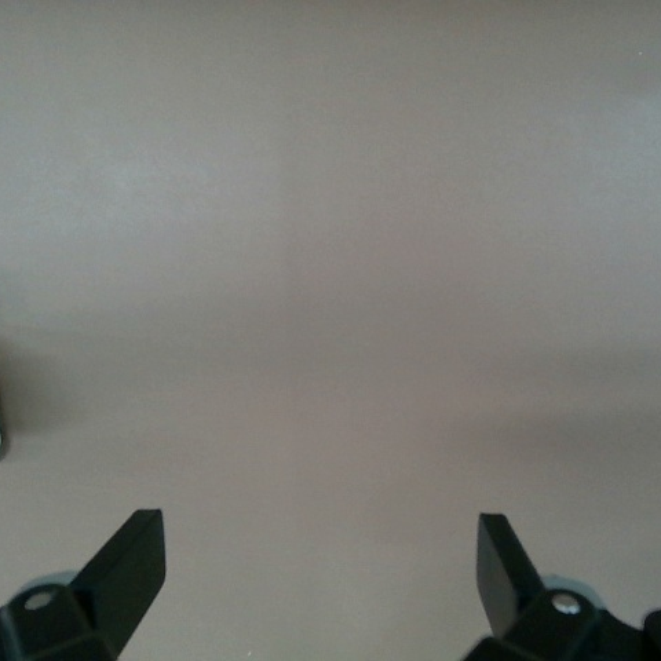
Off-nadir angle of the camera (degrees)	10
